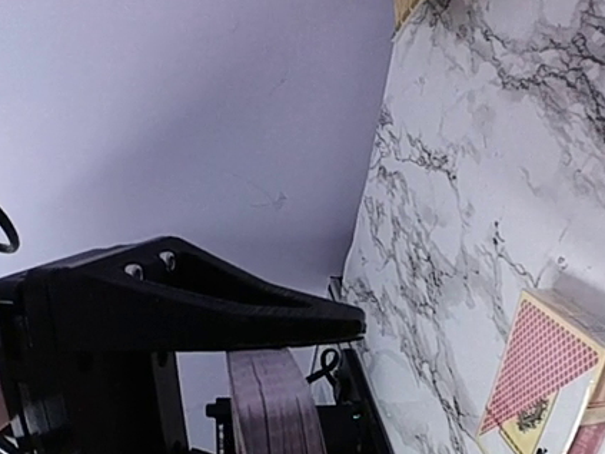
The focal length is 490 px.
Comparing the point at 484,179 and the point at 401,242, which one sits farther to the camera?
the point at 401,242

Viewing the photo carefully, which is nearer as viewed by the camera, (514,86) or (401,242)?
(514,86)

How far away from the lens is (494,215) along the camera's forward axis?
0.280 m

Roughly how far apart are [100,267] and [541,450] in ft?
0.627

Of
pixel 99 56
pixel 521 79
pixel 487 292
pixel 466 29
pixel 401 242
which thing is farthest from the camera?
pixel 99 56

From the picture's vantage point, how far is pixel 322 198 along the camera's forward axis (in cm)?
58.3

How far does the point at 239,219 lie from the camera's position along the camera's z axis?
584mm

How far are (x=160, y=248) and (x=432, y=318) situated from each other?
0.248 meters

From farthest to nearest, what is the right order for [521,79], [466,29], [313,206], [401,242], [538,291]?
[313,206] > [401,242] > [466,29] > [521,79] > [538,291]

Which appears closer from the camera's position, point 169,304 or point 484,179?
point 169,304

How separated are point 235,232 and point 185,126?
0.144 metres

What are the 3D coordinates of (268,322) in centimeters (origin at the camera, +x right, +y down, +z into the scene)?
(-0.9, 2.4, 12.1)

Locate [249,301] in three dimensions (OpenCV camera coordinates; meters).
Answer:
(-0.016, 0.023, 0.149)

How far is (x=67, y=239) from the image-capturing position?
56.4 centimetres

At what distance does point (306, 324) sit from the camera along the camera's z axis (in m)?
0.123

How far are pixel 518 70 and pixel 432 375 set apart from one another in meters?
0.217

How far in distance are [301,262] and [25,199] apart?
1.162 ft

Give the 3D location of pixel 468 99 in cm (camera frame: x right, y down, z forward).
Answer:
(11.2, -8.8, 31.6)

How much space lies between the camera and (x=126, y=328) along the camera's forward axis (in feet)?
0.379

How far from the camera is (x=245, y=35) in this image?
1.569 ft

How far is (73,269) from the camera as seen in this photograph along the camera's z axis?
114 mm

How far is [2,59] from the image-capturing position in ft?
1.454

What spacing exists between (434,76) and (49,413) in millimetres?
353
